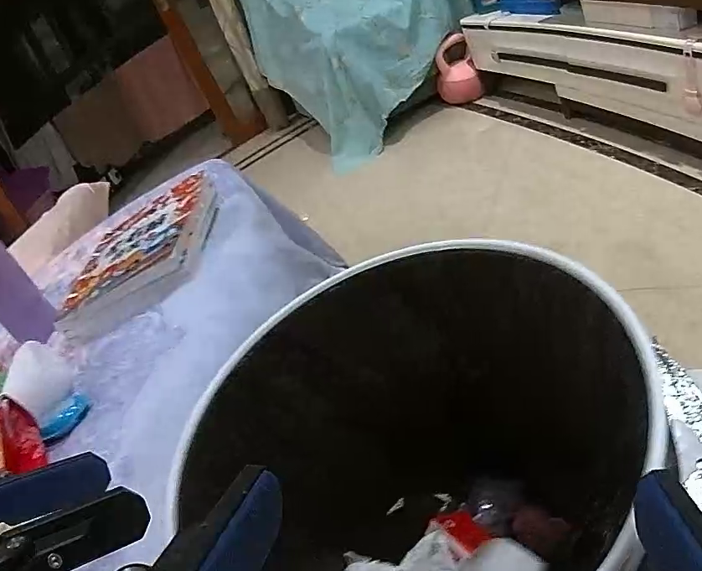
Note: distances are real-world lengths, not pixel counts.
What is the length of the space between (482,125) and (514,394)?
149.1cm

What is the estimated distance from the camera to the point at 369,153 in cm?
178.2

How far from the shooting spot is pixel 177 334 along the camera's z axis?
1.159 ft

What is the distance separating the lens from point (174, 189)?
1.790 feet

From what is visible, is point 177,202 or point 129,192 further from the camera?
point 129,192

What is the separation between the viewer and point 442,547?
25.2cm

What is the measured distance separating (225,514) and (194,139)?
3.581 meters

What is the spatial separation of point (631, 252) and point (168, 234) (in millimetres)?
820

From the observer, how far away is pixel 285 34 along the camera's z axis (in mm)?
1942

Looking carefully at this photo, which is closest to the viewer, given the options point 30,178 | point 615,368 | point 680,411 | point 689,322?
point 615,368

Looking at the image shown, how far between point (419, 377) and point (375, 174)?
4.701 feet

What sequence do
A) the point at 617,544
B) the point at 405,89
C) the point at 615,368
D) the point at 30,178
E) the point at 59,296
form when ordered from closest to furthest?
the point at 617,544
the point at 615,368
the point at 59,296
the point at 405,89
the point at 30,178

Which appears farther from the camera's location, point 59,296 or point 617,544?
point 59,296

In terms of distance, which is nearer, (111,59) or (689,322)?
(689,322)

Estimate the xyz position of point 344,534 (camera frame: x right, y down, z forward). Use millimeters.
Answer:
(-8, 141, 272)

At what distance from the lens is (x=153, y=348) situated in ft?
1.187

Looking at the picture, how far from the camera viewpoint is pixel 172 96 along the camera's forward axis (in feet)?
11.190

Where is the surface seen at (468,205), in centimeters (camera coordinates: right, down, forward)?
(29.1, -20.3, 126.6)

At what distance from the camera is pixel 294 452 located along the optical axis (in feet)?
0.848

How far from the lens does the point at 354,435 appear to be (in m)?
0.278

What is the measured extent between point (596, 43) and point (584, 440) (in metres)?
1.174

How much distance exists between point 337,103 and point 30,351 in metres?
1.532

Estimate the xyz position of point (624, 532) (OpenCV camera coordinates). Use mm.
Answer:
(67, 63, 106)
